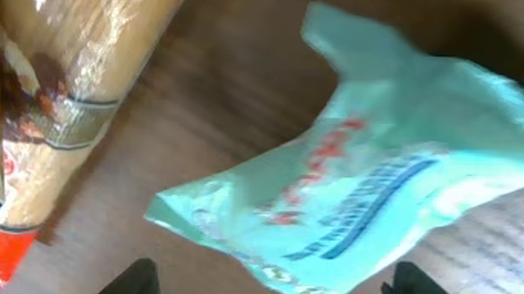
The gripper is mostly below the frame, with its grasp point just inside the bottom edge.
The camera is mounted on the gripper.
Question: Give me the fingertip distance to the green packet at pixel column 428, row 138.
Answer: 0.051 m

